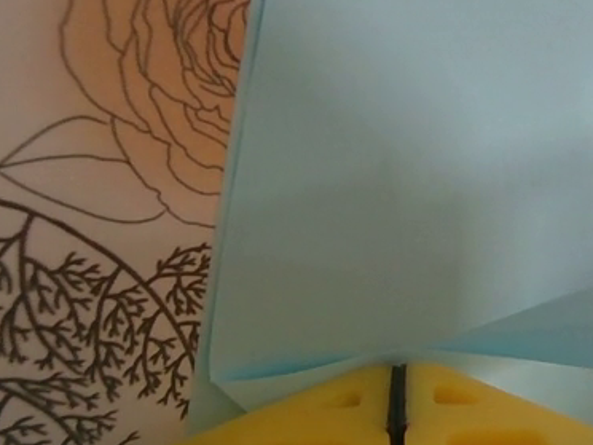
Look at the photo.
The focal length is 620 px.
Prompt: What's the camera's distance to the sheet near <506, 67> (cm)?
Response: 7.9cm

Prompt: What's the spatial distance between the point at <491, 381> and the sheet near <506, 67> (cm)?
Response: 5.2cm

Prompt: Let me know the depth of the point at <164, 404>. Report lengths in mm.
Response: 78mm

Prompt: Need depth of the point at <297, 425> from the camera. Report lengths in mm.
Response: 75mm

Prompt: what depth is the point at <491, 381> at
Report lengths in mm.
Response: 101mm

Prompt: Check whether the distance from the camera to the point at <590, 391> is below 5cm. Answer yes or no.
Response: no

